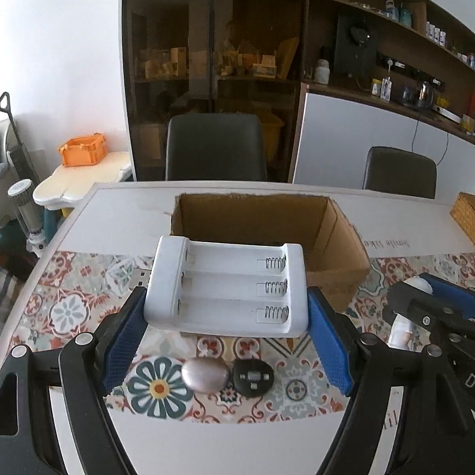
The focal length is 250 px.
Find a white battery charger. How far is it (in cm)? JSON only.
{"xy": [228, 288], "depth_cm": 11.3}
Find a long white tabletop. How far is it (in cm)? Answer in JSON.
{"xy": [132, 202], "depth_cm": 60.0}
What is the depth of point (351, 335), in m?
0.07
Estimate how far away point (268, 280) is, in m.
0.12
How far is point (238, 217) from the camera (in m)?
0.37
